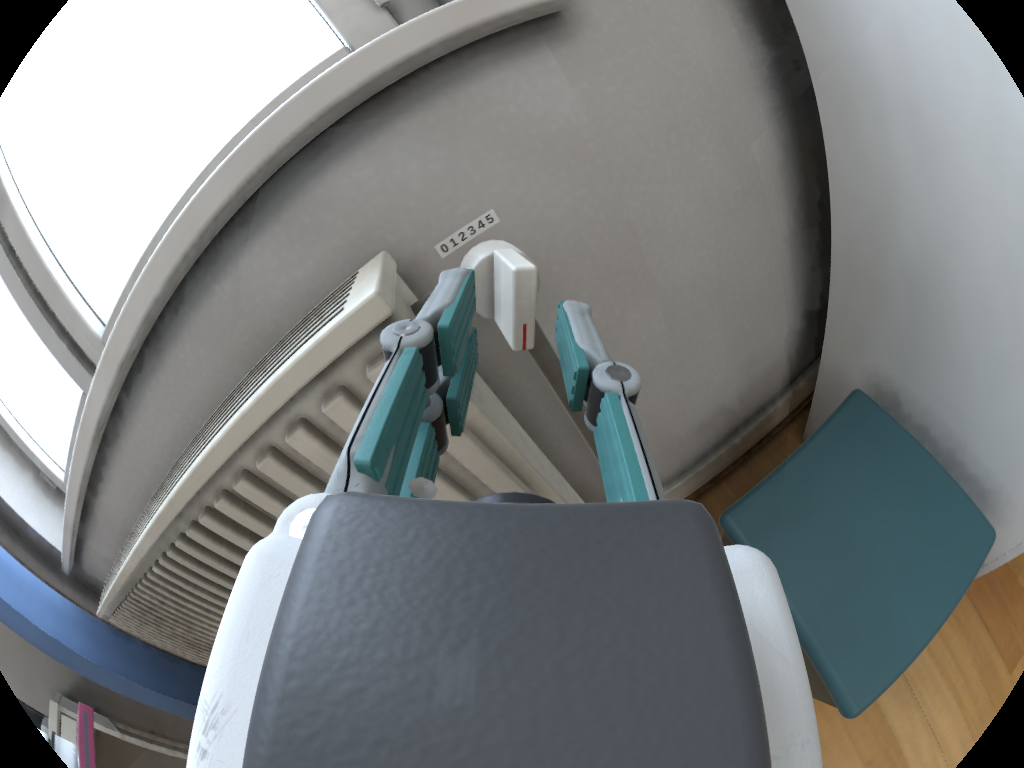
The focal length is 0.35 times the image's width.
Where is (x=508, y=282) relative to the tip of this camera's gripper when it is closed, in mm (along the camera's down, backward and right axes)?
(-30, -24, -3)

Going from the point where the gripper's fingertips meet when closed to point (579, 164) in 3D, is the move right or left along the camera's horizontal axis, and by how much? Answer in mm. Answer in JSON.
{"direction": "right", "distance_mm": 57}

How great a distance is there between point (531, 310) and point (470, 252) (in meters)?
0.06

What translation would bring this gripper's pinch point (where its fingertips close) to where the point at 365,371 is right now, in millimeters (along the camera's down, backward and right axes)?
(9, -60, -86)

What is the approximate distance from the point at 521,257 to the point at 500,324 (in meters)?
0.04

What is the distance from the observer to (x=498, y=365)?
35.8 cm

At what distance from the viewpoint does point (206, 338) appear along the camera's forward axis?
0.24 metres

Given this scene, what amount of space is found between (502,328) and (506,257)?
0.04 metres

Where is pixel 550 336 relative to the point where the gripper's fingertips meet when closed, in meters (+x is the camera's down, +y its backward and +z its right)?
(-0.032, -0.224, 0.038)

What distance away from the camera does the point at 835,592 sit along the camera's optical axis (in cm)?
20.6

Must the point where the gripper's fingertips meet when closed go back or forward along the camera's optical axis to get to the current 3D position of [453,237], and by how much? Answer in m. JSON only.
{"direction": "forward", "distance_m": 0.057}

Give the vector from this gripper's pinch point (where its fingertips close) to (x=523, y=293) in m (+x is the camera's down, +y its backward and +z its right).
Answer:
(-0.024, -0.021, 0.004)

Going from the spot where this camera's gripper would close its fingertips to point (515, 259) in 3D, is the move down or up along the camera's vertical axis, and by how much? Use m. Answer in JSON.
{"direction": "up", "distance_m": 0.041}

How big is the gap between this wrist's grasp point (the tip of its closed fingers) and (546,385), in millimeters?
262

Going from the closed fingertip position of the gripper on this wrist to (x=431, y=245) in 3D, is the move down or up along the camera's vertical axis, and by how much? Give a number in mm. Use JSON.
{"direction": "up", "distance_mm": 98}

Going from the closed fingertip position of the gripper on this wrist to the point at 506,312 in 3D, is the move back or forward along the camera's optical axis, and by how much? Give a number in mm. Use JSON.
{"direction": "forward", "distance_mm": 36}

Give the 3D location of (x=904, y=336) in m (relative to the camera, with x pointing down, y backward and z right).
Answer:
(-0.057, -0.233, 0.474)

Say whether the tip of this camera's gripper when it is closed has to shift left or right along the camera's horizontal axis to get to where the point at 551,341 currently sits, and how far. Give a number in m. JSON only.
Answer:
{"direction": "right", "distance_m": 0.039}

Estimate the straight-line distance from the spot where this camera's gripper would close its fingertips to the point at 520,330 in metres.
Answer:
0.03

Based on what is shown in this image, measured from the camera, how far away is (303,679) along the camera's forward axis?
0.01m
